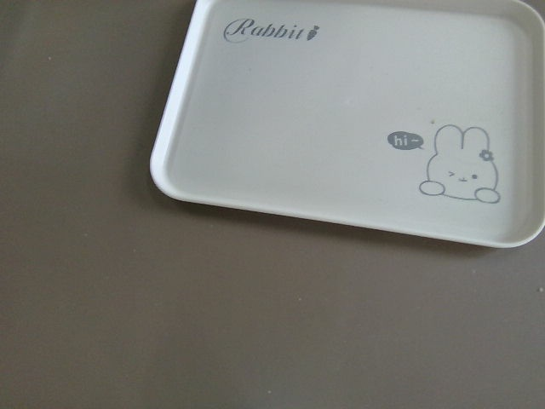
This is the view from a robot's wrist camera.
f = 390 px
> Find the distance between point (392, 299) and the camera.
28.7 cm
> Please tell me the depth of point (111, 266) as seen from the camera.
31.2 cm
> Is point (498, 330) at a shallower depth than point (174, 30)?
Yes
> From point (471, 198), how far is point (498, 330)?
9.6 cm
